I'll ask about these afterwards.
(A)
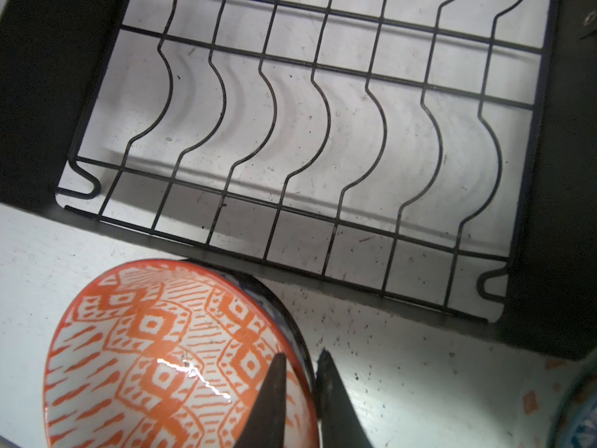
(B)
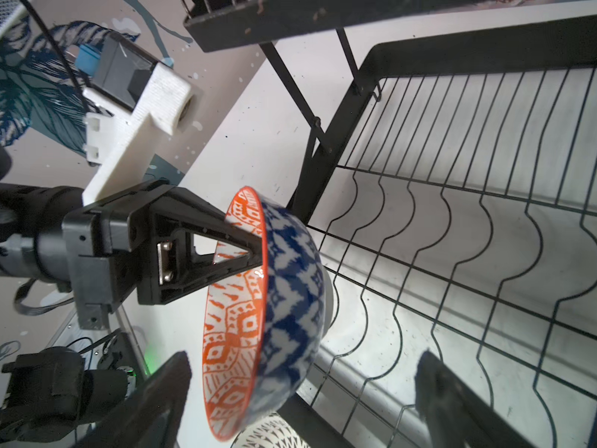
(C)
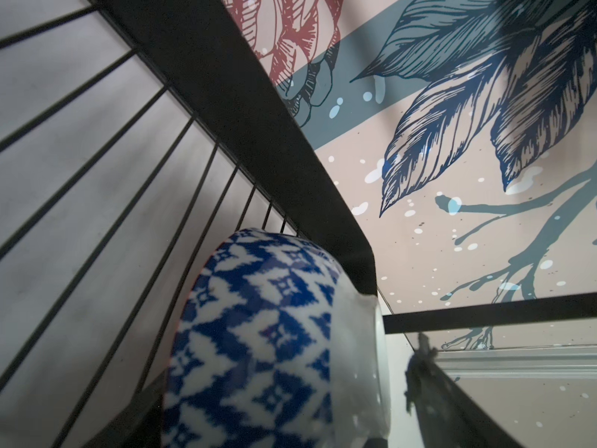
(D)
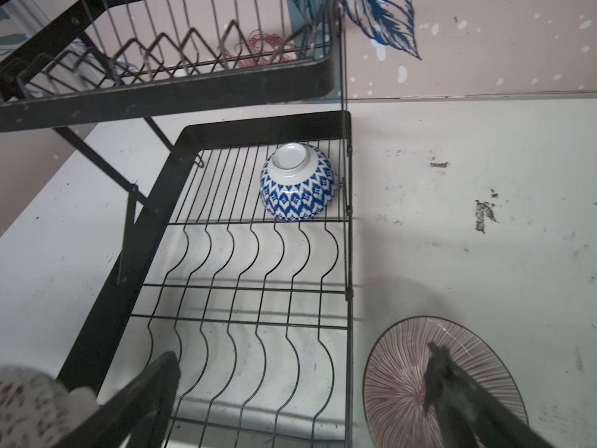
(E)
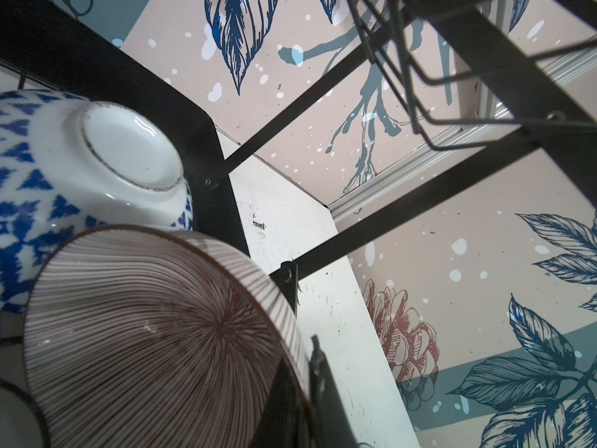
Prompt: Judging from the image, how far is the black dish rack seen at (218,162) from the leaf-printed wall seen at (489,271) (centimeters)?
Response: About 57.6cm, straight-line.

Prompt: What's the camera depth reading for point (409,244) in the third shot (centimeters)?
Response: 42.1cm from the camera.

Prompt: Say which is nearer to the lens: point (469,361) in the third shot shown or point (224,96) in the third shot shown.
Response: It's point (224,96) in the third shot shown.

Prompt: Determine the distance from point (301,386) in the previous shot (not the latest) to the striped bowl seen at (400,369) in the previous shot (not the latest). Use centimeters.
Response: Around 10.2cm.

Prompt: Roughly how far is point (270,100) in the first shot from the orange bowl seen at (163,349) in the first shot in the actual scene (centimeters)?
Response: Just about 14.9cm.

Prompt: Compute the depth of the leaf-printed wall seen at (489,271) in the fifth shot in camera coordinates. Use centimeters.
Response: Close to 51.9cm.

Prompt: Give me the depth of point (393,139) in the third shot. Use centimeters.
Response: Roughly 31.6cm.

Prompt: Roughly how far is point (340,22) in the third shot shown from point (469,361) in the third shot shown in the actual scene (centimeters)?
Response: Looks like 66.5cm.

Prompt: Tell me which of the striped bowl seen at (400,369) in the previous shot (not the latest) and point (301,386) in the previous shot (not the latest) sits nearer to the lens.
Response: The striped bowl seen at (400,369) in the previous shot (not the latest) is the nearer one.

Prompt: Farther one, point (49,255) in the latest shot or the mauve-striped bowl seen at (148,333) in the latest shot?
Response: The more distant is the mauve-striped bowl seen at (148,333) in the latest shot.

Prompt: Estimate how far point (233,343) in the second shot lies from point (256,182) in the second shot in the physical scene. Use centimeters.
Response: Close to 31.4cm.

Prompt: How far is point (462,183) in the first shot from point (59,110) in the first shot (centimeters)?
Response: Just about 25.2cm.

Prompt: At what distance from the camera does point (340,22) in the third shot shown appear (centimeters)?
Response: Its depth is about 25.1cm.

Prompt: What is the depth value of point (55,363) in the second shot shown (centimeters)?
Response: 32.0cm or so.

